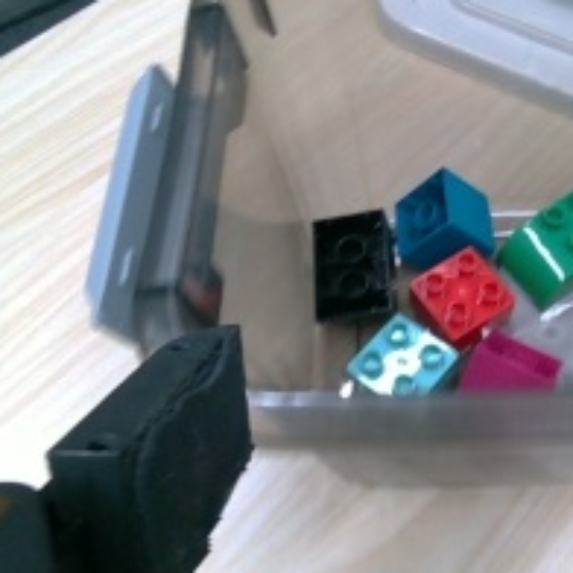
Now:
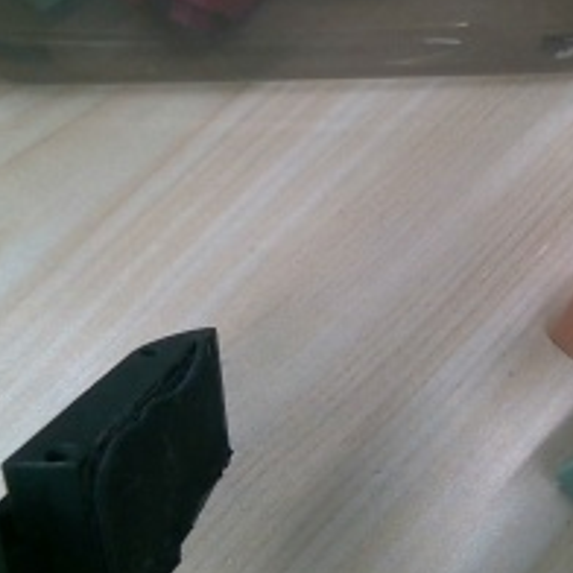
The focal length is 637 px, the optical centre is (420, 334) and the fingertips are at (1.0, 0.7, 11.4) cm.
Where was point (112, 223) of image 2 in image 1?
out of view
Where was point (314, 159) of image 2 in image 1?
out of view
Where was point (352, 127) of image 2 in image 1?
out of view
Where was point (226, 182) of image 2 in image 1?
[531, 551]
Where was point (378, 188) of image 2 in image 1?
out of view
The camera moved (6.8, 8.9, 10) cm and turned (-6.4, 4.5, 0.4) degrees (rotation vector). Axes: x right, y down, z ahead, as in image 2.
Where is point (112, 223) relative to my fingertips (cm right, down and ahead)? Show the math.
In image 1: out of view, so can't triangulate
Depth ≈ 14.2 cm
Right of the camera = (x - centre x) * depth / focal length = (112 - 420) * 14.2 / 637 = -6.9 cm
Down from the camera = (y - centre y) * depth / focal length = (223 - 334) * 14.2 / 637 = -2.5 cm
Offset = (right, down, depth) - fingertips = (-6.9, -2.5, 14.2) - (1.0, 0.7, 11.4) = (-7.9, -3.2, 2.8) cm
Would closing now pinch that exact spot? no
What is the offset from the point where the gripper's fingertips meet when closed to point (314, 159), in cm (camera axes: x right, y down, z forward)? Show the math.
In image 1: out of view, so can't triangulate
Depth ≈ 15.1 cm
Right of the camera = (x - centre x) * depth / focal length = (314 - 420) * 15.1 / 637 = -2.5 cm
Down from the camera = (y - centre y) * depth / focal length = (159 - 334) * 15.1 / 637 = -4.1 cm
Offset = (right, down, depth) - fingertips = (-2.5, -4.1, 15.1) - (1.0, 0.7, 11.4) = (-3.5, -4.8, 3.7) cm
Would closing now pinch that exact spot? no
